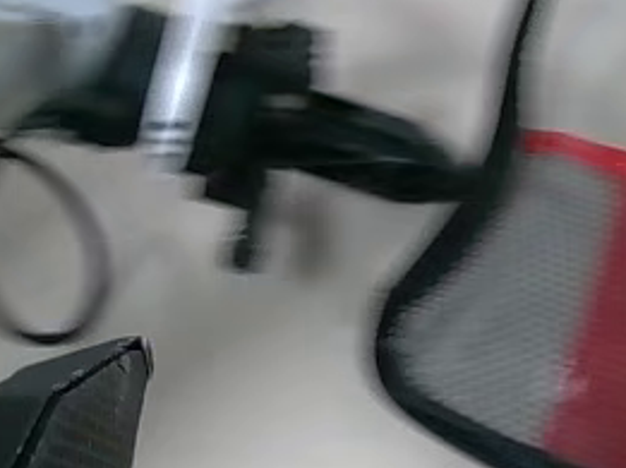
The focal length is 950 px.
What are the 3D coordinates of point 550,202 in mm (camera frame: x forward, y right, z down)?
(339, 86, -11)

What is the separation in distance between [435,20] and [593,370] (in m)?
0.22

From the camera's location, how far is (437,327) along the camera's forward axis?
315 millimetres

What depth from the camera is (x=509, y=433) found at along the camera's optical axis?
10.81 inches

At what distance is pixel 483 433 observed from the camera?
276mm

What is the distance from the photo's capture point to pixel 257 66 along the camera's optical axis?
0.32m

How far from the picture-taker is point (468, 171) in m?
0.36

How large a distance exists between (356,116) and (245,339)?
0.09 meters

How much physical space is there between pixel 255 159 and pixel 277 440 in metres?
0.10

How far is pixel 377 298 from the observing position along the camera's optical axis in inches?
13.18

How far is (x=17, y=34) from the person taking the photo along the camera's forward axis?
28.9 cm

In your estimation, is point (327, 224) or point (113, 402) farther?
point (327, 224)

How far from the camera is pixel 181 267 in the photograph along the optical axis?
379 millimetres

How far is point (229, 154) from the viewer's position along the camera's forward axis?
1.044 feet

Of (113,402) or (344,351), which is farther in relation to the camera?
(344,351)

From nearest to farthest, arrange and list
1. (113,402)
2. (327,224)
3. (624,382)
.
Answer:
1. (113,402)
2. (624,382)
3. (327,224)

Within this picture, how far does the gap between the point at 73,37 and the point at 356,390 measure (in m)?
0.14

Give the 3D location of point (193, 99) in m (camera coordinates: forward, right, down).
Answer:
(0.307, -0.038, -0.043)

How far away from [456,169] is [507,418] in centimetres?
11.1

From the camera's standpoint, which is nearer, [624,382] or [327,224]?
[624,382]

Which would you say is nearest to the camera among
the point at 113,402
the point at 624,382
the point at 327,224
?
the point at 113,402

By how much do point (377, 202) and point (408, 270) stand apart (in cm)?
4.1

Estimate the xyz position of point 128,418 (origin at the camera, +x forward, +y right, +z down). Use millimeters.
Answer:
(99, -19, 19)
